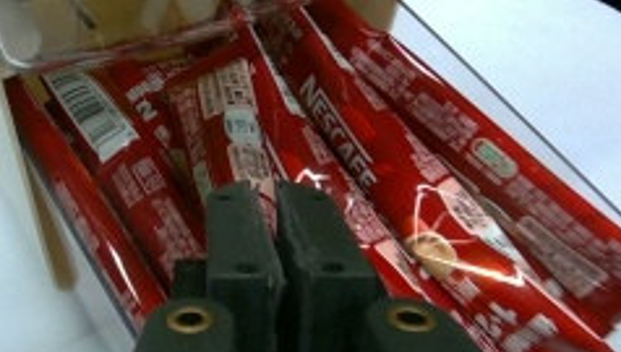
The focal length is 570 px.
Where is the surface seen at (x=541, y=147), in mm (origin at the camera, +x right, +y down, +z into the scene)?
(102, -13, 275)

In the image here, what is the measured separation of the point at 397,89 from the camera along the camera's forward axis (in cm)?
17.7

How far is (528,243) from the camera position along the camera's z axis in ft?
0.549

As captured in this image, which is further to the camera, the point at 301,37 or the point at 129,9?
the point at 301,37

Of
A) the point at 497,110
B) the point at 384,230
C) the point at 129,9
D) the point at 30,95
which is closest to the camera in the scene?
the point at 129,9

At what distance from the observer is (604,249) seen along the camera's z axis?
15.5 cm

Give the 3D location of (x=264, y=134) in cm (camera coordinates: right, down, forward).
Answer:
(-1.3, -1.1, 15.4)

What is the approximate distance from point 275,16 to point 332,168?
5.5 centimetres

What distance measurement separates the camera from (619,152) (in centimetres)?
28.1

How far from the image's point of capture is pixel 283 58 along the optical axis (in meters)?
0.181

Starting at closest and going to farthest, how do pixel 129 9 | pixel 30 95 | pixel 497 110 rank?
pixel 129 9, pixel 30 95, pixel 497 110

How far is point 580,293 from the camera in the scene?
0.541ft

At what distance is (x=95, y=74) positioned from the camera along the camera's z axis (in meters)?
0.158

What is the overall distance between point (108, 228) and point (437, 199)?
0.291ft

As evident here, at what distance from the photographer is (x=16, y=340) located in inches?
6.73

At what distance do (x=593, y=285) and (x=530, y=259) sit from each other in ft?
0.053

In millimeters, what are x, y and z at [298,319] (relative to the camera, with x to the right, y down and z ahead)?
(-2, 21, 82)

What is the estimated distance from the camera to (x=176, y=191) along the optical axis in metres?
0.140

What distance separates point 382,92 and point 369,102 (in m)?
0.014

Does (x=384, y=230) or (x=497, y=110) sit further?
(x=497, y=110)

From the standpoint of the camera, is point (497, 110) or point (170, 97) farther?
point (497, 110)

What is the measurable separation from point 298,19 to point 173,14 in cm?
6.3

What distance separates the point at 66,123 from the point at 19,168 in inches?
1.04
